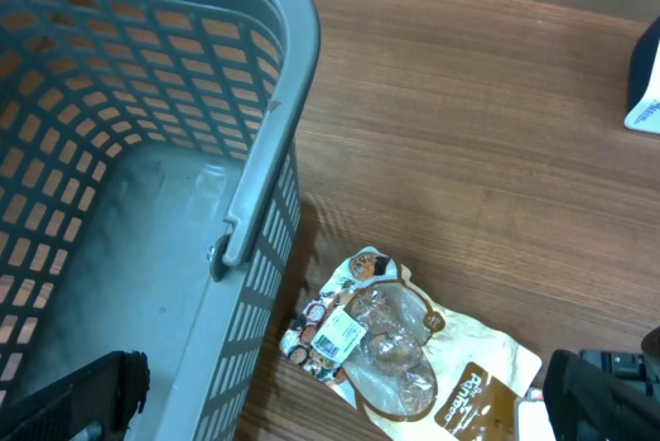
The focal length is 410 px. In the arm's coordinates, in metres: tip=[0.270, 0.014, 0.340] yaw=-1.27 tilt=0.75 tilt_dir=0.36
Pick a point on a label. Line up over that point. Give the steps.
Label: pixel (338, 335)
Where the gripper would land: (358, 356)
Gap right in the image: about -0.020 m
Gap up in the image: about 0.021 m
Image right, in the arm's axes = (cos(yaw), sin(yaw)) = (cos(-1.27), sin(-1.27)) = (0.296, -0.955)
Image up, in the arm's axes = (-sin(yaw), cos(yaw)) = (0.955, 0.296)
Move = gap right * image right + gap up * image up = -0.020 * (0.296, -0.955) + 0.021 * (0.955, 0.296) = (0.014, 0.025) m
Goal = tip + move = (0.270, 0.014) + (0.014, 0.025) = (0.284, 0.039) m
Length of the move = sqrt(0.014^2 + 0.025^2) = 0.029 m
Already lined up (within 0.02 m)? 0.029 >= 0.02, so no
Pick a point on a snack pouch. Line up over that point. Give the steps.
Snack pouch: pixel (432, 372)
Where the gripper would land: (358, 356)
Gap right in the image: about 0.072 m
Gap up in the image: about -0.014 m
Image right, in the arm's axes = (cos(yaw), sin(yaw)) = (cos(-1.27), sin(-1.27)) = (0.296, -0.955)
Image up, in the arm's axes = (-sin(yaw), cos(yaw)) = (0.955, 0.296)
Move = gap right * image right + gap up * image up = 0.072 * (0.296, -0.955) + (-0.014) * (0.955, 0.296) = (0.008, -0.073) m
Goal = tip + move = (0.270, 0.014) + (0.008, -0.073) = (0.278, -0.059) m
Length of the move = sqrt(0.008^2 + (-0.073)^2) = 0.073 m
Already lined up (within 0.02 m)? 0.073 >= 0.02, so no
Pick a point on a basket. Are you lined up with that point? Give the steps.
Basket: pixel (120, 102)
Where the gripper would land: (358, 356)
Gap right in the image: about -0.237 m
Gap up in the image: about 0.242 m
Image right, in the arm's axes = (cos(yaw), sin(yaw)) = (cos(-1.27), sin(-1.27)) = (0.296, -0.955)
Image up, in the arm's axes = (-sin(yaw), cos(yaw)) = (0.955, 0.296)
Move = gap right * image right + gap up * image up = -0.237 * (0.296, -0.955) + 0.242 * (0.955, 0.296) = (0.161, 0.298) m
Goal = tip + move = (0.270, 0.014) + (0.161, 0.298) = (0.431, 0.312) m
Length of the move = sqrt(0.161^2 + 0.298^2) = 0.339 m
Lined up (within 0.02 m)? 0.339 >= 0.02, so no
